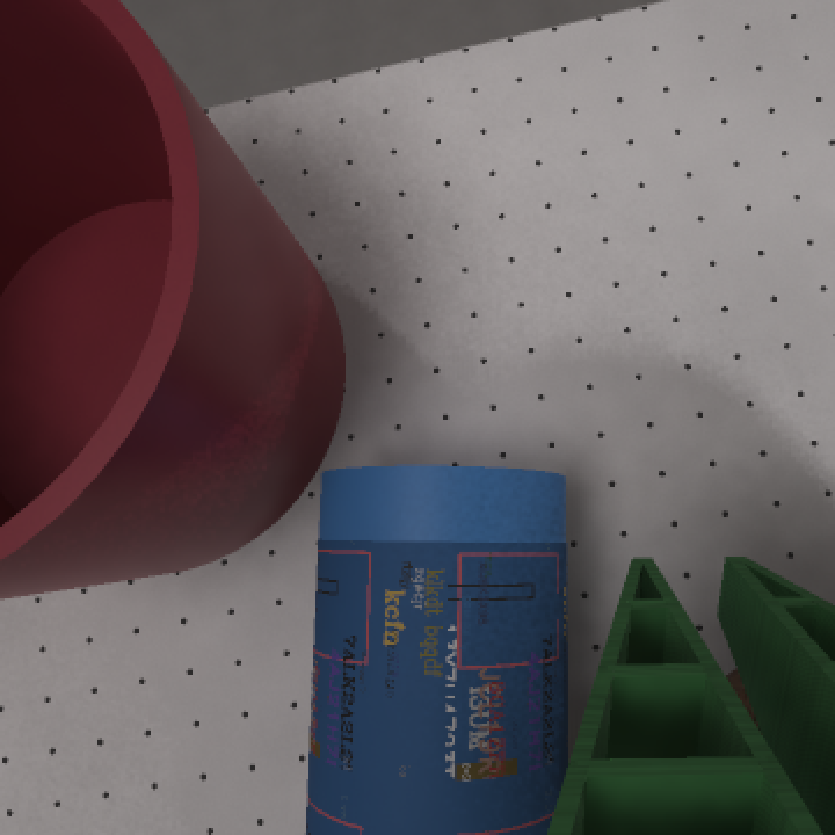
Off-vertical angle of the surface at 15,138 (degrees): 1
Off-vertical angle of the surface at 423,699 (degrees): 90
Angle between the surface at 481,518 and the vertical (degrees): 68
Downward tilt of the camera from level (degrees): 78
